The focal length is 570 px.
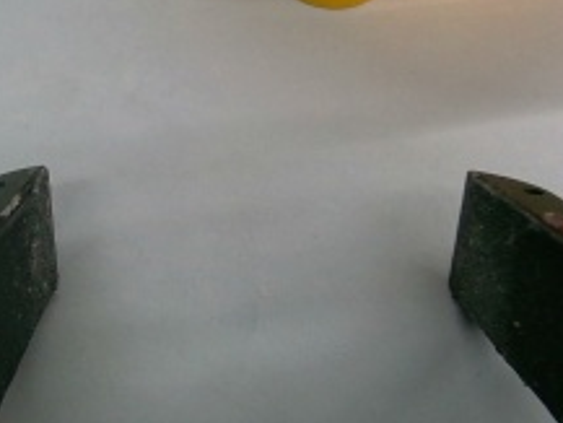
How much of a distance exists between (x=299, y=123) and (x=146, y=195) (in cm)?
3.6

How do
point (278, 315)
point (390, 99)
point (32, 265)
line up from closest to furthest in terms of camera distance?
point (32, 265) < point (278, 315) < point (390, 99)

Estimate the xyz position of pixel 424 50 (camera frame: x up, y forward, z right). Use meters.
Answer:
(0.037, 0.133, 0.032)

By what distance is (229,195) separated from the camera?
0.11 metres

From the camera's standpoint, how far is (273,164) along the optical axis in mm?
115

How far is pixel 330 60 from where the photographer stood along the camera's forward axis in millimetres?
128

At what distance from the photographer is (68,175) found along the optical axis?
104 mm

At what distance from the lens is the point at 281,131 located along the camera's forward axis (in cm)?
11.8

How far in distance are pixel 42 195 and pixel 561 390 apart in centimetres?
7.6

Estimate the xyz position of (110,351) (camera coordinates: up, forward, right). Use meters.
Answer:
(-0.023, 0.093, -0.029)

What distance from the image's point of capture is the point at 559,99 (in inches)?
5.19

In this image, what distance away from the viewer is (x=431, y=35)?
0.14 metres

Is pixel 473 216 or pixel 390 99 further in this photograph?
pixel 390 99

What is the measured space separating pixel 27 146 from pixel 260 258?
0.05 meters

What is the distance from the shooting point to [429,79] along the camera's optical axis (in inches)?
5.10

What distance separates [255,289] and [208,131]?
0.04 metres

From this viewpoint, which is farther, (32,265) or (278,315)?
(278,315)

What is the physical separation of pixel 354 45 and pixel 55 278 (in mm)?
84

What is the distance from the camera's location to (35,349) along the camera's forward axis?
0.08m

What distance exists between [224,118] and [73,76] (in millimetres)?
35

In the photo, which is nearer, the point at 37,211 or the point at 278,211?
the point at 37,211

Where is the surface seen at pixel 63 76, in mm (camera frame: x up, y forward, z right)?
(29, 117, -48)

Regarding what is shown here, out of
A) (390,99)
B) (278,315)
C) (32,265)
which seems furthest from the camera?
(390,99)
